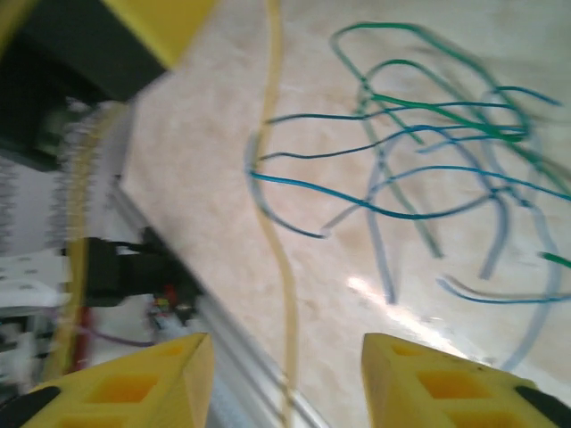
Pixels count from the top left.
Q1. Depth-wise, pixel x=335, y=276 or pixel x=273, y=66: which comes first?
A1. Pixel x=335, y=276.

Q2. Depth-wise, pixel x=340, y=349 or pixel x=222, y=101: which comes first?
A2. Pixel x=340, y=349.

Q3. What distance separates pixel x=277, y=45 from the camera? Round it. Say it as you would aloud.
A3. Fifteen inches.

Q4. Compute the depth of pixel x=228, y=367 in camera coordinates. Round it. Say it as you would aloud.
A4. Seventeen inches.

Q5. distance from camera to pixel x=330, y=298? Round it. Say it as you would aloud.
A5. Thirteen inches.

